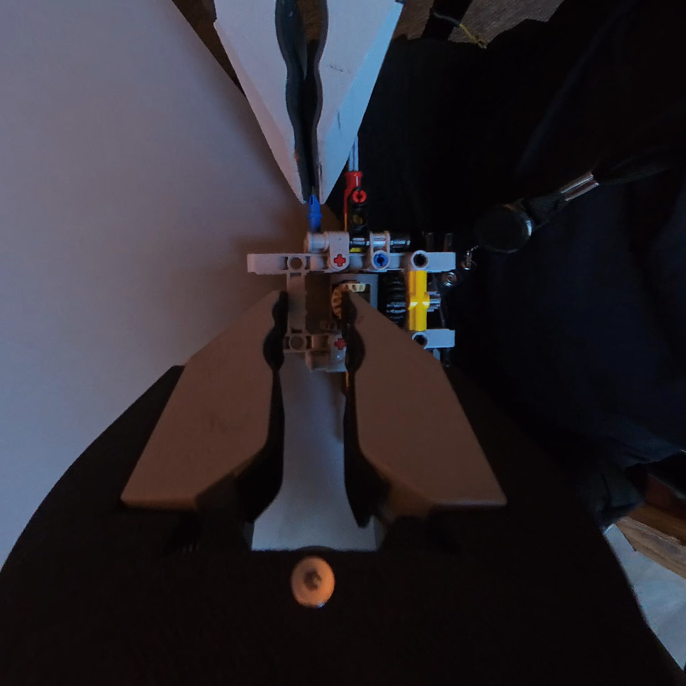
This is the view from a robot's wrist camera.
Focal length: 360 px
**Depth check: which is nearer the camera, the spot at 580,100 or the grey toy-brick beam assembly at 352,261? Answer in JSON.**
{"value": "grey toy-brick beam assembly at 352,261"}

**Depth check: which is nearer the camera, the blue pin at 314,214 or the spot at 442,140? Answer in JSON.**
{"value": "blue pin at 314,214"}

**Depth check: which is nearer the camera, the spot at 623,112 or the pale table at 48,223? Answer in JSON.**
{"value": "pale table at 48,223"}

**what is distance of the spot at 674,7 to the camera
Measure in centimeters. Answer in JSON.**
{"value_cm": 16.5}

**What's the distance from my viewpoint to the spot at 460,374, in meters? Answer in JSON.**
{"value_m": 0.095}

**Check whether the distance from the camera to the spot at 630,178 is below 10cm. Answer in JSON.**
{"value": false}

